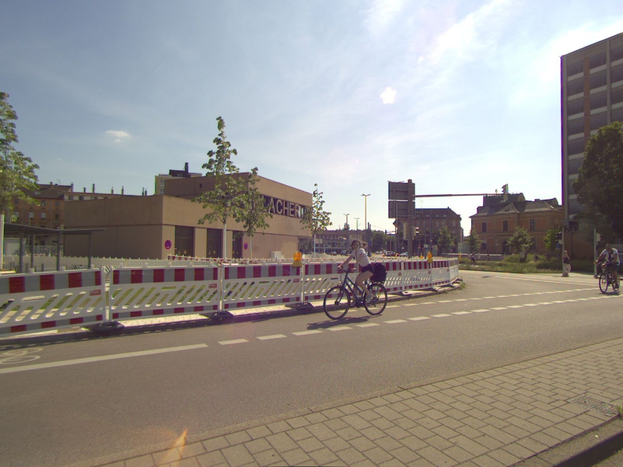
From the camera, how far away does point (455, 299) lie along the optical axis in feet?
36.2

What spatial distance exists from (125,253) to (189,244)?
12.5 feet

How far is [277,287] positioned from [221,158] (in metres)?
5.48

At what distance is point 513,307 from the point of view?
929cm

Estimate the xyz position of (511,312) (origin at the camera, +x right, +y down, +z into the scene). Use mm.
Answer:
(4455, 1695, 8563)

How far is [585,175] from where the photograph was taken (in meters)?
45.2

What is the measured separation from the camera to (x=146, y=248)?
75.5 feet

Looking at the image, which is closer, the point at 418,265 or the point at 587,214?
the point at 418,265

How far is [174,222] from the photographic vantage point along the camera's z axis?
944 inches

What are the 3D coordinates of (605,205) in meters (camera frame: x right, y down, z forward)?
(34.17, -3.15, 44.95)

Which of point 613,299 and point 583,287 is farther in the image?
point 583,287

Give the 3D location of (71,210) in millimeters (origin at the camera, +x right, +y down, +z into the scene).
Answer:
(-16300, -1496, 25905)

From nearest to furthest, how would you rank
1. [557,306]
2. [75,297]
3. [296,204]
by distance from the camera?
[557,306] < [75,297] < [296,204]

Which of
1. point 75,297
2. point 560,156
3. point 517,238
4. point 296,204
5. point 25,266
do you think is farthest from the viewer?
point 560,156

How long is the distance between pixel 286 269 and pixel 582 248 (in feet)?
216

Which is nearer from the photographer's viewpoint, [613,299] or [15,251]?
[613,299]

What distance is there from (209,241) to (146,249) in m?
5.07

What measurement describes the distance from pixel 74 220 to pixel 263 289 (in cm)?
1857

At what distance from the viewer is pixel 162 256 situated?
22597 millimetres

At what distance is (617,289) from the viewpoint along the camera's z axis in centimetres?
1375

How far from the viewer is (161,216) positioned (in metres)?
22.7

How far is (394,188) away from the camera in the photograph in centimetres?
2615

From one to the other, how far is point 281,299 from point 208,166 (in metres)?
6.12
